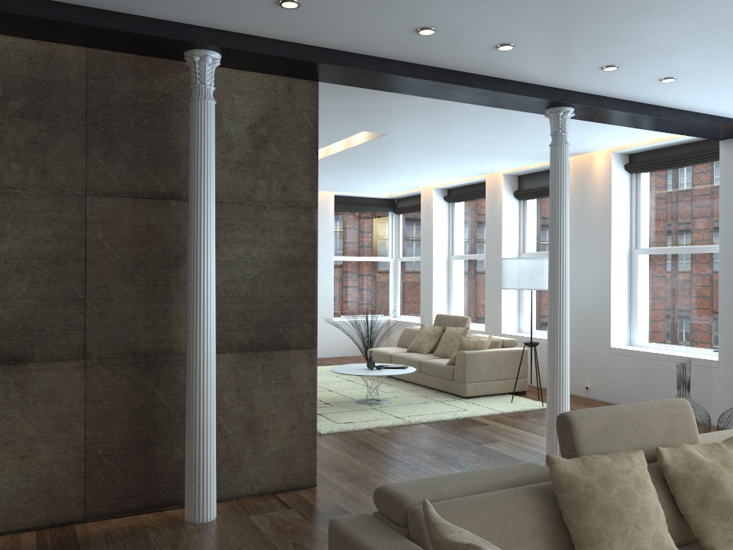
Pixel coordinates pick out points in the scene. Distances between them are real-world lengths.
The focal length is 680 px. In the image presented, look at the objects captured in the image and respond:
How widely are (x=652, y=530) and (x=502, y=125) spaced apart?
4748 millimetres

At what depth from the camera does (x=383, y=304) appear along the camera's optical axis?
43.3ft

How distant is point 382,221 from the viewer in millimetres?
13221

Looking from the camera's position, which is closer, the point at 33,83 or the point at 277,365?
the point at 33,83

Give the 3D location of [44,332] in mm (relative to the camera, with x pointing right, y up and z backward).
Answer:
(-1916, -343, -4035)

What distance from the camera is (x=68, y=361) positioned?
409 cm

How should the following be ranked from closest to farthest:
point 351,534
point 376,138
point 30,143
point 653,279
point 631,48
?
point 351,534, point 30,143, point 631,48, point 376,138, point 653,279

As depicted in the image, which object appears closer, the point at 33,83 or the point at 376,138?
the point at 33,83

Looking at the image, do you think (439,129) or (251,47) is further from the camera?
(439,129)

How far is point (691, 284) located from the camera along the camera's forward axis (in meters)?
7.49

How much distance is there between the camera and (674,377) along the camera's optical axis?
7.28 m

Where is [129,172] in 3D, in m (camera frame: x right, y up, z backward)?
(-1.49, 0.64, -4.25)

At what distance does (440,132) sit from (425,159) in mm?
1629

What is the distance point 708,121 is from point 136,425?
545cm

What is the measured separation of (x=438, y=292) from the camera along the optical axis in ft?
38.0

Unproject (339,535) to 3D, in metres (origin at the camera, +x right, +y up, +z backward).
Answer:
(-0.10, -0.97, -2.52)

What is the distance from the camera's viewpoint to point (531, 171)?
9.60 m

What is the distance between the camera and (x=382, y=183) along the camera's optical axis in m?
11.0

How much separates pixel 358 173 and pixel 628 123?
4565 mm

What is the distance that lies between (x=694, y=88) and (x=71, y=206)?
15.2 ft

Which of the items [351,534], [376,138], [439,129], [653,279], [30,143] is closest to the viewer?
[351,534]

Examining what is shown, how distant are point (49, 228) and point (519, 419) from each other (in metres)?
5.02

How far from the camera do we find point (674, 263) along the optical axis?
768 cm
